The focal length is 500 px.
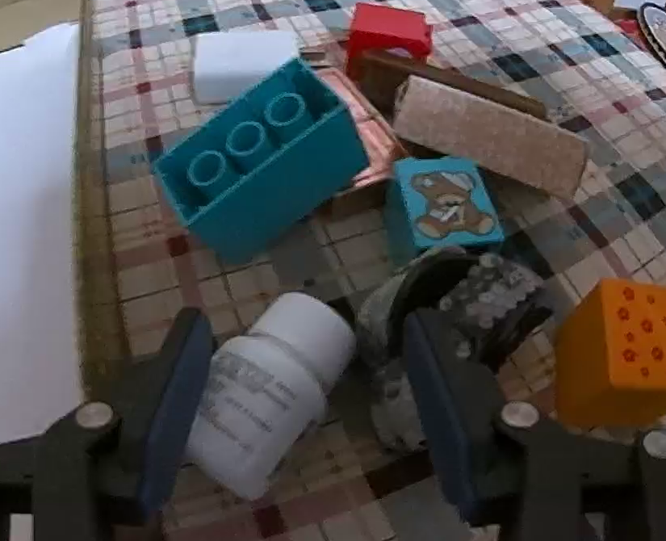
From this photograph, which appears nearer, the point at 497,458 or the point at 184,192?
the point at 497,458

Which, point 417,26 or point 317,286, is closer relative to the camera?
point 317,286

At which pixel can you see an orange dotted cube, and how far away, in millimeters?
[629,355], 130 millimeters

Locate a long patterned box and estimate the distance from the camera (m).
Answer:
(487,137), 0.178 m

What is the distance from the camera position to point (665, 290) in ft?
0.462

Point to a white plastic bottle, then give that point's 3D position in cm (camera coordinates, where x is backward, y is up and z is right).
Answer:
(274, 400), at (-10.2, -2.8, -1.2)

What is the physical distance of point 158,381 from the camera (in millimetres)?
82

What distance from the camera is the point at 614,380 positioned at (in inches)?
4.90

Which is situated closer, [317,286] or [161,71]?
[317,286]

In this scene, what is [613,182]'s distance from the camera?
0.212 meters

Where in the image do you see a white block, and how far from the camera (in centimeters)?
(237, 65), 21.5 centimeters

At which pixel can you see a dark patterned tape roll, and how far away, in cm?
(479,299), 13.0 cm

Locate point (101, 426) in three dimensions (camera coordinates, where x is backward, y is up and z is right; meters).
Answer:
(-0.069, -0.026, -0.036)

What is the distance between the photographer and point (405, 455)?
0.482 ft

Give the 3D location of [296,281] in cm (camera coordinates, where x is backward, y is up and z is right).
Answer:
(-18.1, -0.4, -1.3)

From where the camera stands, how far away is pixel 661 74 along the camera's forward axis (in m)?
0.264

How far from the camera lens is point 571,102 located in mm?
244

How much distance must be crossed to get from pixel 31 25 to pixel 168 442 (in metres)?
0.280

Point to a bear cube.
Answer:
(443, 214)

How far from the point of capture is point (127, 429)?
2.77 inches

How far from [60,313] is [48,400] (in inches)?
1.25

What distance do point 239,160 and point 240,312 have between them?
5.4 cm

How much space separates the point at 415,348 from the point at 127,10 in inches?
11.97
